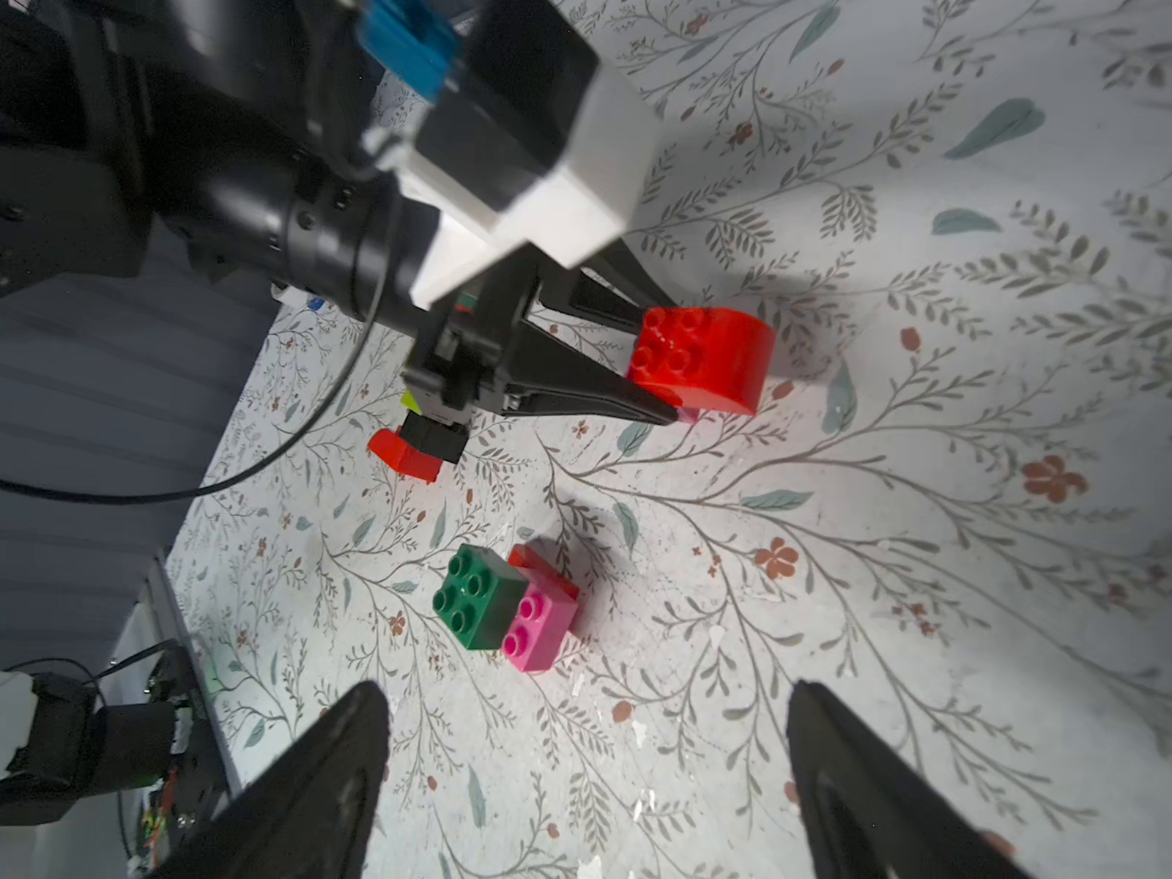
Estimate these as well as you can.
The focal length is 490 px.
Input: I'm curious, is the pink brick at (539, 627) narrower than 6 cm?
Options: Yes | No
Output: Yes
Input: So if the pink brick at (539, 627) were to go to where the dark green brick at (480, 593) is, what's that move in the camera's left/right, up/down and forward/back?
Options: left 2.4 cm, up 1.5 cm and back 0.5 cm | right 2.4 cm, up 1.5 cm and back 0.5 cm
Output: left 2.4 cm, up 1.5 cm and back 0.5 cm
